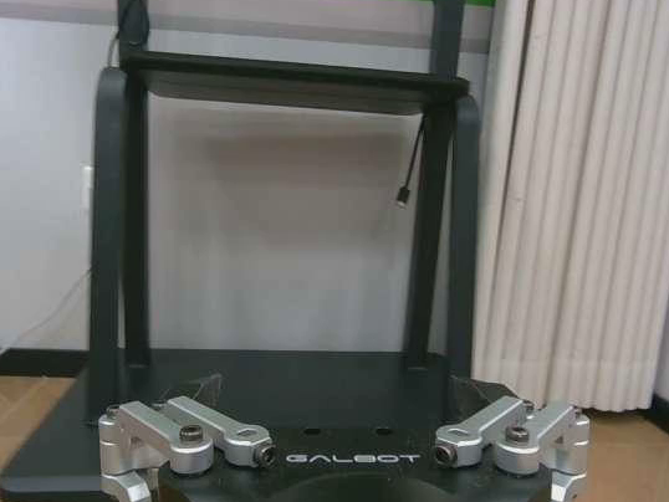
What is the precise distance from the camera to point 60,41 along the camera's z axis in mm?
890

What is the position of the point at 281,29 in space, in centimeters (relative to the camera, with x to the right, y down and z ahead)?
(-10.1, -41.9, 93.4)

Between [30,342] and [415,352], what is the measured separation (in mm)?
794

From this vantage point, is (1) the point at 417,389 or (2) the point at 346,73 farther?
(1) the point at 417,389

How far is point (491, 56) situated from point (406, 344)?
55.9cm

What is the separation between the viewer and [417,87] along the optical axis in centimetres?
70.5

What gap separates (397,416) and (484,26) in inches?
29.72

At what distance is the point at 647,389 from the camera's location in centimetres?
97.6

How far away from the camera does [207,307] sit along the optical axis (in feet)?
3.305

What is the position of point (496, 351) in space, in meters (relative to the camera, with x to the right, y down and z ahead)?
(0.304, 0.189, 0.919)

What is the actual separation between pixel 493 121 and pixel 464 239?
0.258 m

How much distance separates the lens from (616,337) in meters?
0.946

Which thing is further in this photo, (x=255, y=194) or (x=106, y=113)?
(x=255, y=194)

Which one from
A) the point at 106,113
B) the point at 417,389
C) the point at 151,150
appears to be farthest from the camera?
the point at 151,150

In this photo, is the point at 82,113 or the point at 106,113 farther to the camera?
the point at 82,113

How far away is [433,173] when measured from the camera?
88.8cm

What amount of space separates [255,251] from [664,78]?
803mm

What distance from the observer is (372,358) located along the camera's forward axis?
100.1 centimetres

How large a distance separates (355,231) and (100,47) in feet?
1.963

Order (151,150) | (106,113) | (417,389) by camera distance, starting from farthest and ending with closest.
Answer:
(151,150), (417,389), (106,113)

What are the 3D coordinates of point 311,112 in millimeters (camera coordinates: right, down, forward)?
(-46, -270, 962)

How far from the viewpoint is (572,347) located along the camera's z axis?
940 mm

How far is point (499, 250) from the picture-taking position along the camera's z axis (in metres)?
0.901
